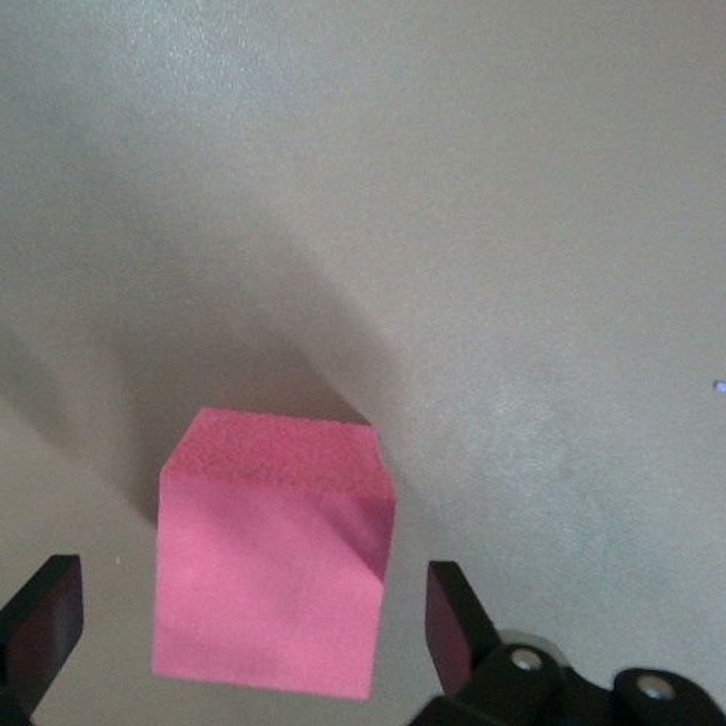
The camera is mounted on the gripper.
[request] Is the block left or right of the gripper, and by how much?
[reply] Right by 0.5 cm
